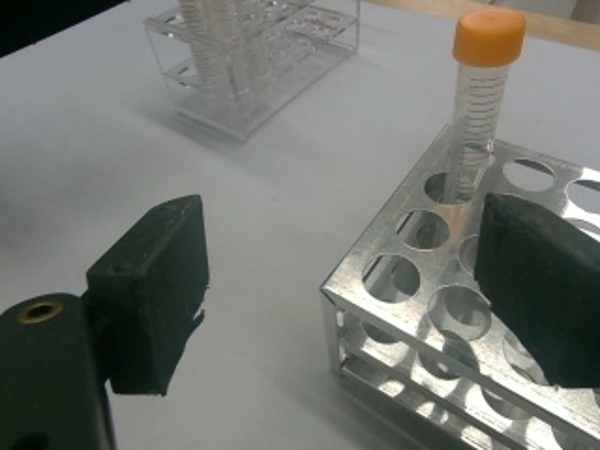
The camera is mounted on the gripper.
[request] Tell me which of pixel <87, 197> and pixel <263, 254> sits nearer to the lens.
[reply] pixel <263, 254>
[request] What distance separates pixel <29, 135> from the camera?
[reply] approx. 33.1 cm
[request] In terms of distance from the camera, does pixel <224, 130> exceed pixel <542, 338>? Write 1 for yes and 0 for no.
[reply] 1
[request] Camera distance of pixel <554, 242>?
[reply] approx. 7.4 cm
[request] Tell me how far it is between pixel <87, 197> and pixel <554, 242>.
[reply] approx. 28.0 cm
[request] camera to pixel <533, 409> distance pls
[reply] approx. 10.3 cm
[request] What's the spatial distance between pixel <224, 130> and pixel <533, 409>?
[reply] approx. 26.2 cm
